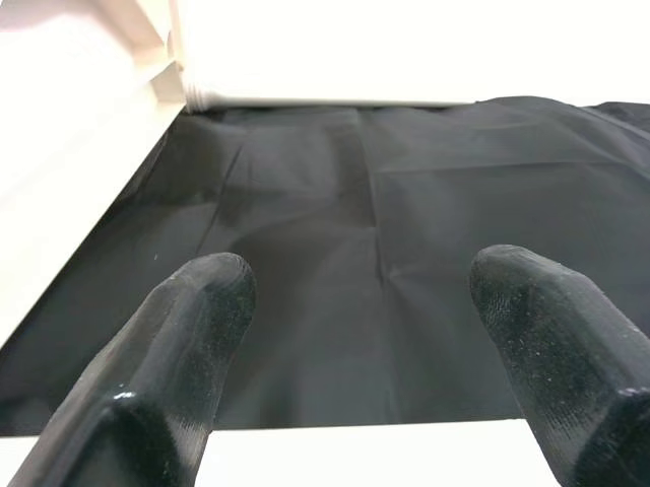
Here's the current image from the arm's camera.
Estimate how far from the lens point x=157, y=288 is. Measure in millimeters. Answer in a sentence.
Point x=157, y=288 sits 75 mm from the camera.

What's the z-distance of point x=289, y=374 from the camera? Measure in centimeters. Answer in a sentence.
Along the camera's viewing axis, point x=289, y=374 is 18.3 cm out.

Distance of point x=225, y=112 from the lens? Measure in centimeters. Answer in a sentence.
Point x=225, y=112 has a depth from the camera of 52.3 cm.

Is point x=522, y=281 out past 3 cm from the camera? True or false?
true

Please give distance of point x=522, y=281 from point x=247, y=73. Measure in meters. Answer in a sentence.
The segment joining point x=522, y=281 and point x=247, y=73 has a length of 0.554 m.

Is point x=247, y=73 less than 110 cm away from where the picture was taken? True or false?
true

